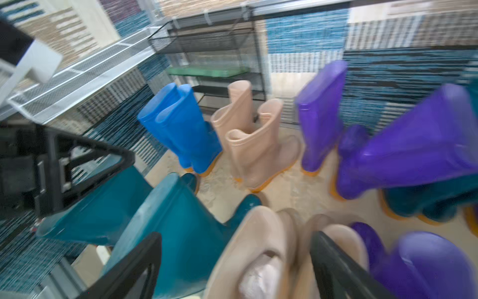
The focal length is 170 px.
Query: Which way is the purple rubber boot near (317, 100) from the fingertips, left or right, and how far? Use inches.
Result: That's 6.3in right.
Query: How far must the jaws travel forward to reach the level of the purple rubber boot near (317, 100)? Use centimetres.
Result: Estimated 28.0cm.
